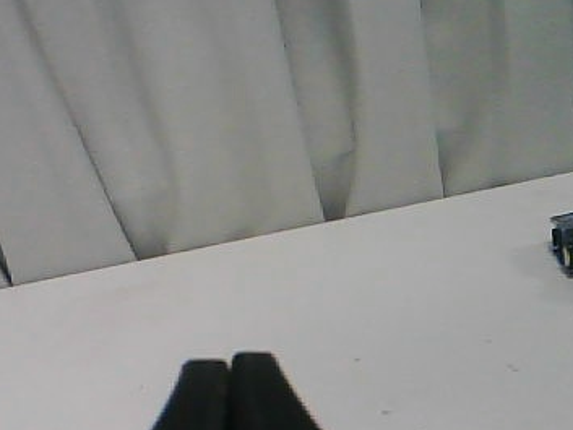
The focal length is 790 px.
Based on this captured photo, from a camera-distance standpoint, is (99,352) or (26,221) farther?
(26,221)

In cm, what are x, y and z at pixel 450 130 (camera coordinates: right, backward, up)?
(13.6, -67.1, 7.0)

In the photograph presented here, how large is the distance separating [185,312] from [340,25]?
248 millimetres

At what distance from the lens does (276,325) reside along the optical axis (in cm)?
56.6

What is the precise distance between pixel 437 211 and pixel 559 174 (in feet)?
0.367

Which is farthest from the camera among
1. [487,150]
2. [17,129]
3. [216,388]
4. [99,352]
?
[487,150]

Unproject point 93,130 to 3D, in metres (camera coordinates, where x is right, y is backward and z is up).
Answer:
(-0.157, -0.640, 0.069)

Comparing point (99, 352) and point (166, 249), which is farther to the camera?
point (166, 249)

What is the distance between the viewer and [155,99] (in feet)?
2.050

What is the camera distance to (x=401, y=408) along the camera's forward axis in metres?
0.469

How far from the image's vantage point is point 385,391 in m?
0.484

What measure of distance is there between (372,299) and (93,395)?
0.206 metres

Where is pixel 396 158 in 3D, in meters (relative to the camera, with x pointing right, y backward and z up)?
(0.091, -0.663, 0.047)

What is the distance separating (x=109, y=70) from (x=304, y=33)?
0.155 metres

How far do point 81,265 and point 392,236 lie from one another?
0.268 m

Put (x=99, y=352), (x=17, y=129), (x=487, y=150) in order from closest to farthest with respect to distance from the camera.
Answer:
(x=99, y=352)
(x=17, y=129)
(x=487, y=150)

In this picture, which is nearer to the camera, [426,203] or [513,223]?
[513,223]

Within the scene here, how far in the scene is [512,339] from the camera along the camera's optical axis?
512mm

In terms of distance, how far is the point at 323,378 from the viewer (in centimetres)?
50.3

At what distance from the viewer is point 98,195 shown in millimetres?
658

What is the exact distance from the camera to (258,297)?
60.3 centimetres

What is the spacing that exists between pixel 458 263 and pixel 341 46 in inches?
7.43

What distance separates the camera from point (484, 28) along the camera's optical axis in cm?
62.3
